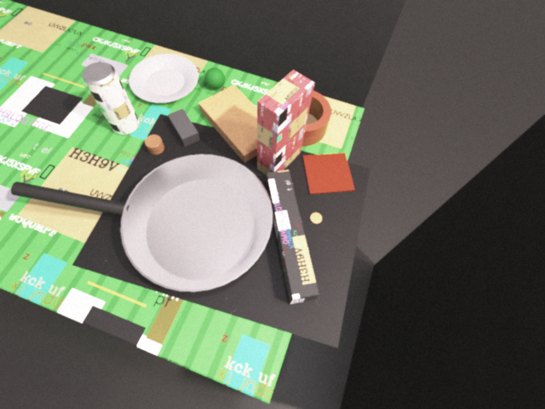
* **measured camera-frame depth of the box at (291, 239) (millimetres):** 524
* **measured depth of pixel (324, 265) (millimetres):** 547
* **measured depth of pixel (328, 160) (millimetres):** 637
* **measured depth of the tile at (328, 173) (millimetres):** 624
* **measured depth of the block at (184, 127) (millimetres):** 635
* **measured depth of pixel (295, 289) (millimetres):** 488
